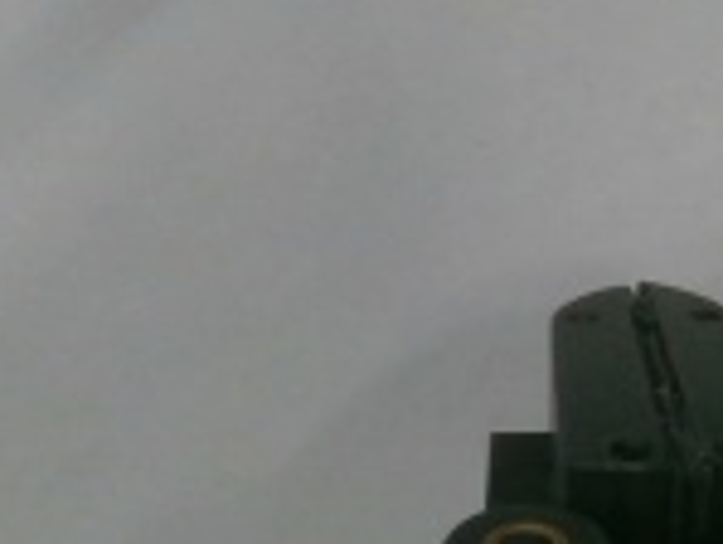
**Question:** Say whether the surface at (293,51) is located less than 7.3 centimetres from the camera that shot this.
[A] No [B] Yes
**Answer:** A

**Question:** Quick sanity check: the surface at (473,531) more than 15 centimetres out from the camera?
[A] Yes [B] No
**Answer:** B

**Question:** Give me the range from the camera to the surface at (84,308).
[A] 5.4 centimetres [B] 8.4 centimetres [C] 20.0 centimetres [D] 12.9 centimetres
**Answer:** D

**Question:** What's the range from the camera to the surface at (676,65)?
[A] 5.7 centimetres [B] 12.1 centimetres [C] 25.7 centimetres
**Answer:** B

